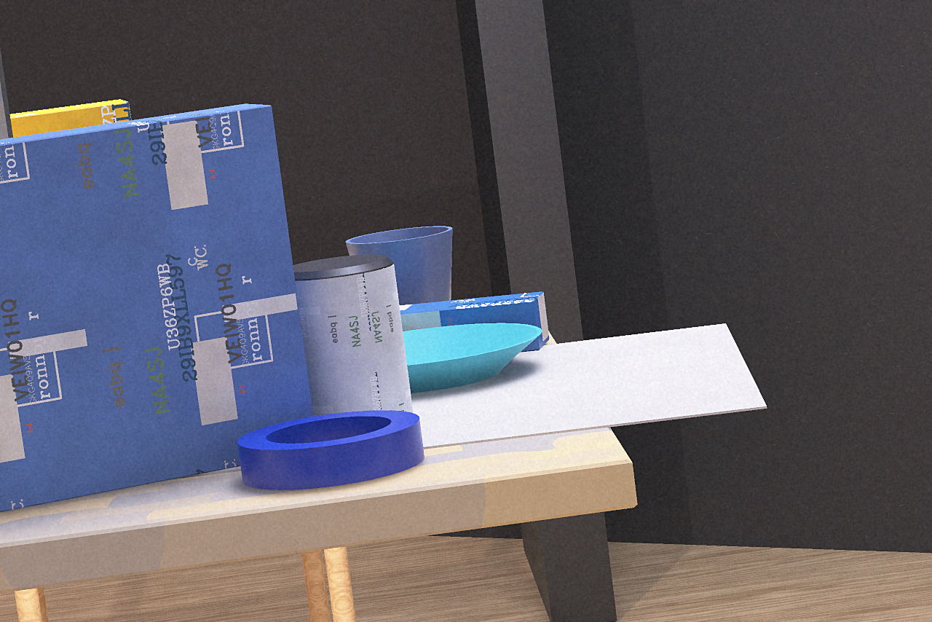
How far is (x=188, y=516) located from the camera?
160.2 centimetres

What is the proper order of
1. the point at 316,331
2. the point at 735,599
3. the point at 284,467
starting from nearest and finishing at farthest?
the point at 284,467 → the point at 316,331 → the point at 735,599

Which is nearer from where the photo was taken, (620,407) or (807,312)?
(620,407)

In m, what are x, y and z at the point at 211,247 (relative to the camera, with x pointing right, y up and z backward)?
(-0.155, 0.039, -1.712)

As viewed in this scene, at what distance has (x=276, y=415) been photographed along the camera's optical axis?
173.6cm

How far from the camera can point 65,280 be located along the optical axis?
5.517ft

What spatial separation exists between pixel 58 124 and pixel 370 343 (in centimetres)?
49.8

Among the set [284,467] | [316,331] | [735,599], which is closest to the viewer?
[284,467]

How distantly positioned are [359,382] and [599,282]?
126.39 inches

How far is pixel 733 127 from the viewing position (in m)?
4.736

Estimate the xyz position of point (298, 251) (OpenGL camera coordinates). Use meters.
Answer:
(-0.320, 0.113, -5.345)

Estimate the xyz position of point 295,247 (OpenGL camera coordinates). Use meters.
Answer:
(-0.326, 0.122, -5.347)

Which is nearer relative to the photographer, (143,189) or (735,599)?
(143,189)

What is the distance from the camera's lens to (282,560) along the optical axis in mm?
5233

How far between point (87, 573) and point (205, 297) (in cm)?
20.4

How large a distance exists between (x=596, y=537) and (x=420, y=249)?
2.367 meters

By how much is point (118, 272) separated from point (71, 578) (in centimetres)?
20.1

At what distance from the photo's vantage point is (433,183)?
512.7 cm

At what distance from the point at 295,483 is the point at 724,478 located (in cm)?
329.4

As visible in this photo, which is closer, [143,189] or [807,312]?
[143,189]

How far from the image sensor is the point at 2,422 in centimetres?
167.5

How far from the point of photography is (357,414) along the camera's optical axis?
67.84 inches

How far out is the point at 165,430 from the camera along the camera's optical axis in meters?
1.711
